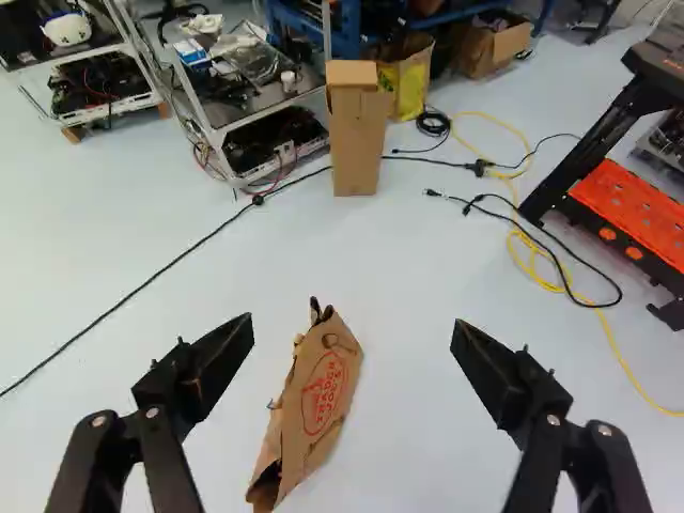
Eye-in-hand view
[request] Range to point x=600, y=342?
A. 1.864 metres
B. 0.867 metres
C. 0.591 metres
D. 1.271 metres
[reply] B
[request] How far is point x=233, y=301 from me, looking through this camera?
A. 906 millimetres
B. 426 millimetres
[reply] A
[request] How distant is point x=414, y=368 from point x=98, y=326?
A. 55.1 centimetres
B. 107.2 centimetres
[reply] B
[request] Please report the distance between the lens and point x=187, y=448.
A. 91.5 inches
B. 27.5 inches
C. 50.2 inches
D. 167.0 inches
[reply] B
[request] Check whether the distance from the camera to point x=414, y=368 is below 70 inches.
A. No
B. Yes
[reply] B
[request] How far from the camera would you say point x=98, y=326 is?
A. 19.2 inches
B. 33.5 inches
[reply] B
